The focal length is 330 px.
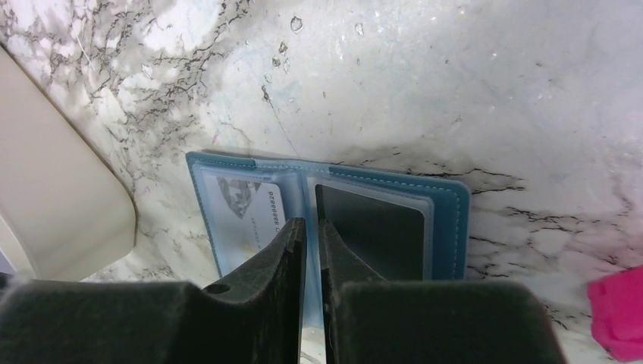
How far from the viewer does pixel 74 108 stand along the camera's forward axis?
285 millimetres

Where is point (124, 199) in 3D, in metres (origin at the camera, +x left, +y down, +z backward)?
(0.169, 0.013, -0.278)

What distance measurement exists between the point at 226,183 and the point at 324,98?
0.236 ft

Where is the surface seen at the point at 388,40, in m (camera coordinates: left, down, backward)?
(-0.022, -0.049, -0.111)

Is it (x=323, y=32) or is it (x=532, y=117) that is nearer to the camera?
(x=532, y=117)

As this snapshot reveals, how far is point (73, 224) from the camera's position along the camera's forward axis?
245 mm

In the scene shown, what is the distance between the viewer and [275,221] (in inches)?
6.35

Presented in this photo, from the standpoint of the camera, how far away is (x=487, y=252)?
0.12 m

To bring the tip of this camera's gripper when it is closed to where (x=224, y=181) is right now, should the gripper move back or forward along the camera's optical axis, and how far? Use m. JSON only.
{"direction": "forward", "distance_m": 0.023}

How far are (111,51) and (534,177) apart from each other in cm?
25.1

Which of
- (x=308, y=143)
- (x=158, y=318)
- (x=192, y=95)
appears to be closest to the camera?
(x=158, y=318)

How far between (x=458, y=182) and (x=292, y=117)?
7.6 cm

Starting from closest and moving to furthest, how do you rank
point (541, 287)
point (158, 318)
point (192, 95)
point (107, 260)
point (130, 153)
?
point (158, 318), point (541, 287), point (192, 95), point (130, 153), point (107, 260)

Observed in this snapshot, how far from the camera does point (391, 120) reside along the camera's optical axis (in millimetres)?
121

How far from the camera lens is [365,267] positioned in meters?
0.09

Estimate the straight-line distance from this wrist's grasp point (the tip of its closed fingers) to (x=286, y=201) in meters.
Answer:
0.02

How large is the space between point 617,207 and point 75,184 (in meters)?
0.33

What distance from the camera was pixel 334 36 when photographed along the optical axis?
12.2 cm

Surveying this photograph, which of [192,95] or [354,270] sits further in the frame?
[192,95]

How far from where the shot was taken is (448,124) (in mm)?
110

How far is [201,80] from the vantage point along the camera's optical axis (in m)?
0.17

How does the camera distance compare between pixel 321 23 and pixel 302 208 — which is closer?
pixel 321 23

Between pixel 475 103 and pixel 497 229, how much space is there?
4.4cm

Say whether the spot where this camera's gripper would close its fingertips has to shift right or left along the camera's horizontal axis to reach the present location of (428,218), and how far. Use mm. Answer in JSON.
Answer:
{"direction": "right", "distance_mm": 43}

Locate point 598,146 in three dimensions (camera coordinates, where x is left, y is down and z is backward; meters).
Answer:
(-0.076, -0.010, -0.090)

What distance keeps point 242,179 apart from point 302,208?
0.03 m

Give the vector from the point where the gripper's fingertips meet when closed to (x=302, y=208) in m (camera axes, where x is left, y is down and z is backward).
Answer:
(0.005, -0.007, -0.008)
